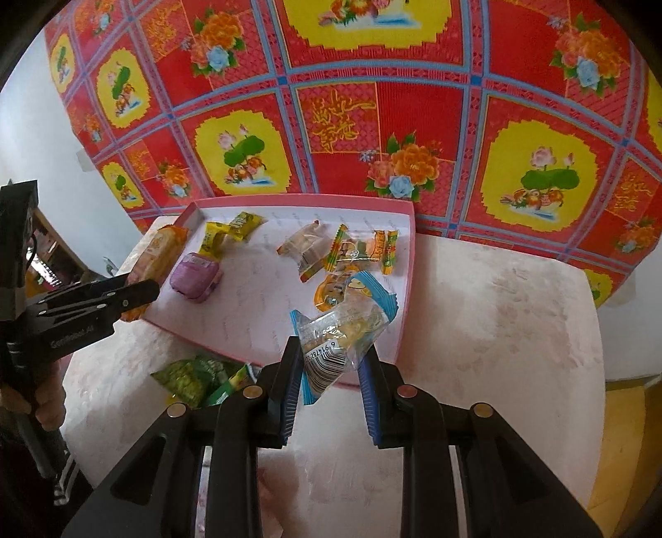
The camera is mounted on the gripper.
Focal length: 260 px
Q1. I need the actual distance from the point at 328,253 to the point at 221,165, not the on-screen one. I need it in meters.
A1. 0.16 m or so.

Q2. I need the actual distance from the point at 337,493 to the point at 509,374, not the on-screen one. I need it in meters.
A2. 0.15 m or so.

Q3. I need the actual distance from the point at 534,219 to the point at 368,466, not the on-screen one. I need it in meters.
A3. 0.25 m or so.

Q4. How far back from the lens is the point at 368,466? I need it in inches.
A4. 5 in or so.

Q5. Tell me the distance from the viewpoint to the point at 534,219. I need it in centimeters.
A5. The depth is 18 cm.

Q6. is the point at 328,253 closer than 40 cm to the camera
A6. yes

